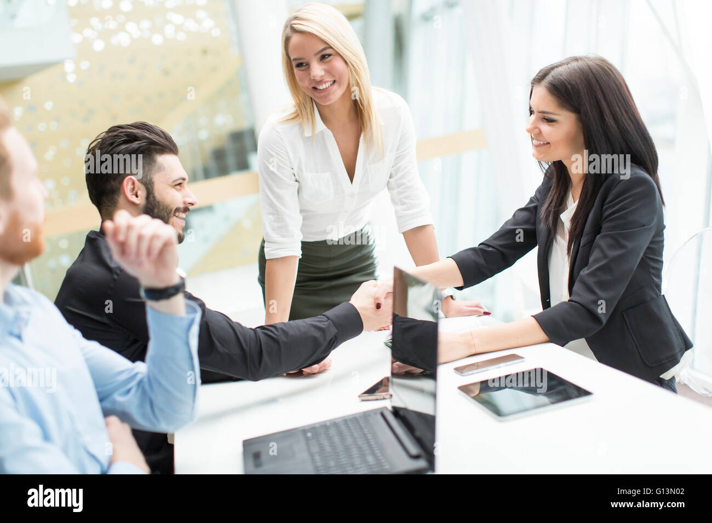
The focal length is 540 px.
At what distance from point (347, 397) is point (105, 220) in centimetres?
75

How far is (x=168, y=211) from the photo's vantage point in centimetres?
142

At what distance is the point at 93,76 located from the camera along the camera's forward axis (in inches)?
181

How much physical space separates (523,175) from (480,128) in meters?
0.67

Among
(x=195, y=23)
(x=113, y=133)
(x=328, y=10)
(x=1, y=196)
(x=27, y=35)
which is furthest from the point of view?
(x=195, y=23)

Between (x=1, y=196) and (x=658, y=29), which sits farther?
(x=658, y=29)

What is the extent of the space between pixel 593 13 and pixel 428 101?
1.87 meters

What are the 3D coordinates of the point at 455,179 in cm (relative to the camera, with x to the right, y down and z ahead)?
(80, -66, 436)

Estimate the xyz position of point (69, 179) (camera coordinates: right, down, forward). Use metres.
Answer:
(-2.46, -0.71, 4.65)

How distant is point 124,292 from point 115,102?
13.8ft

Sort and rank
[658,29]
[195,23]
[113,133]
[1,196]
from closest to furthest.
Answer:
[1,196] → [113,133] → [658,29] → [195,23]

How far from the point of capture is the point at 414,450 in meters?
0.92

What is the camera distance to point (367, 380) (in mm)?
1308

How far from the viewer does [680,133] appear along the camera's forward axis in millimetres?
2389

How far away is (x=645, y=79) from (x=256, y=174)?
221cm

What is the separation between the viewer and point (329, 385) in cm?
129

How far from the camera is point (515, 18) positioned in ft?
10.7

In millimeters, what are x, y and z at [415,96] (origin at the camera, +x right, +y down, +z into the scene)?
(516, -1422, 4664)

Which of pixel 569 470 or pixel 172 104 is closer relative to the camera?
pixel 569 470

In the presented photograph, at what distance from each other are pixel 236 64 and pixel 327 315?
14.4ft

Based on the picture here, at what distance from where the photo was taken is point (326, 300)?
2244mm

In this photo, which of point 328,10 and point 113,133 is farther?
point 328,10

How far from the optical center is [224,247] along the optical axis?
5355 mm
